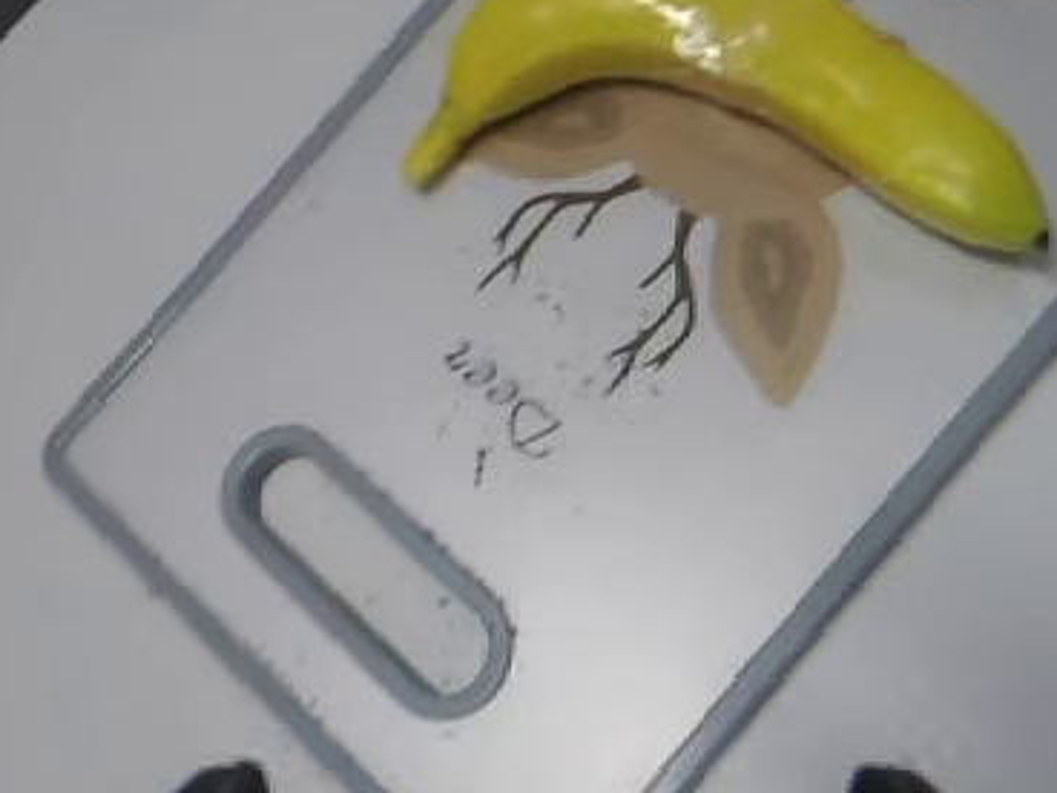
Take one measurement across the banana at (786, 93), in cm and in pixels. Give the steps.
Real span ≈ 14.5 cm
Edge pixels: (452, 57), (989, 116)
Span in the image = sqrt((989 - 452)^2 + (116 - 57)^2) = 540 px
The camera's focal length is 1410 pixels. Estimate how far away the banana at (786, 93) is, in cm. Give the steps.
Depth = focal length * real span / span in the image = 1410 * 14.5 / 540 = 37.9 cm
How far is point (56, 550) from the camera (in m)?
0.443
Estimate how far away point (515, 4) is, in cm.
39.4
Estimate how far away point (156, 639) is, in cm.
42.7
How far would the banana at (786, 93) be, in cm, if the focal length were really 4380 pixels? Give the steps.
Depth = focal length * real span / span in the image = 4380 * 14.5 / 540 = 117.6 cm
